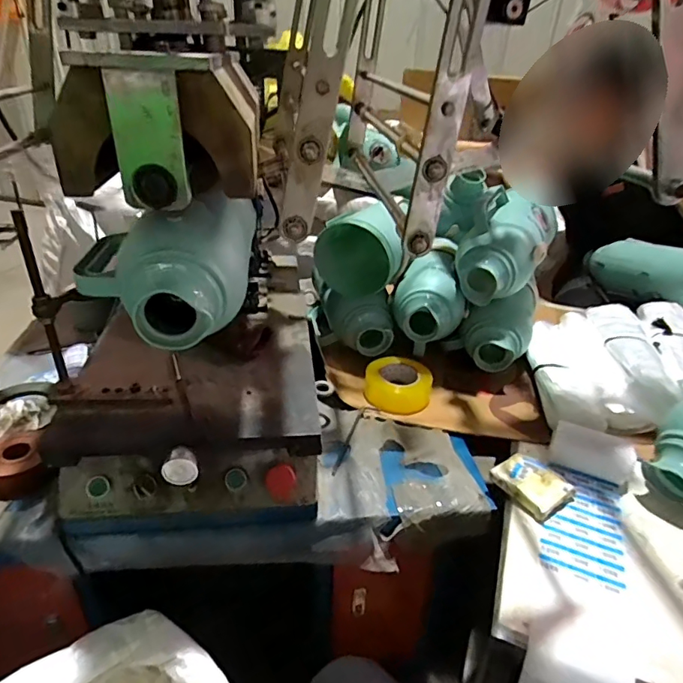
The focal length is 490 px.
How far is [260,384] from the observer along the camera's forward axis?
28.97 inches

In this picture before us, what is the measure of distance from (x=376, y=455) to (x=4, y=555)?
1.825 ft

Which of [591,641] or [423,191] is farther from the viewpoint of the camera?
[591,641]

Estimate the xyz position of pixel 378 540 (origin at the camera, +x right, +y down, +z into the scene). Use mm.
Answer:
(56, 298, 737)

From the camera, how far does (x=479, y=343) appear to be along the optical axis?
1.01m

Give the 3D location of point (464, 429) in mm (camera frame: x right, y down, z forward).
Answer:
(223, 160, 887)

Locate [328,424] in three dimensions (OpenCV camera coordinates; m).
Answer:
(-0.024, 0.154, 0.912)

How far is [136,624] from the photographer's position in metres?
0.69

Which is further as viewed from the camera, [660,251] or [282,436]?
[660,251]

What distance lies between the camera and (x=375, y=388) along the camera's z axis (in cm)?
95.4

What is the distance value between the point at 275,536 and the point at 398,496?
0.648 feet

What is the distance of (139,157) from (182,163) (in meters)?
0.04

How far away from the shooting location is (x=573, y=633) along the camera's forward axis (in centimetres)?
56.9

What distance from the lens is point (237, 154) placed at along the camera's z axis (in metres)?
0.47

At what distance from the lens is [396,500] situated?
76.1 cm

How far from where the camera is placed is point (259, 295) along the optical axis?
37.76 inches

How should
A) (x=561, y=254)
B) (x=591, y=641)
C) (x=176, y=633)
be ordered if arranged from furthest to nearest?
1. (x=561, y=254)
2. (x=176, y=633)
3. (x=591, y=641)

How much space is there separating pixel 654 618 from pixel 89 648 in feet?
2.35

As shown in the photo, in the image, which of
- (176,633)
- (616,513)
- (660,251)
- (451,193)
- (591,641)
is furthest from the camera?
(660,251)

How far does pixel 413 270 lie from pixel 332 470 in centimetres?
45.6

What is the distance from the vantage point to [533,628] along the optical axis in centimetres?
57.1

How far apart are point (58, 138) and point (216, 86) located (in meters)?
0.15

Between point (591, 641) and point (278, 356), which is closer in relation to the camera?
point (591, 641)
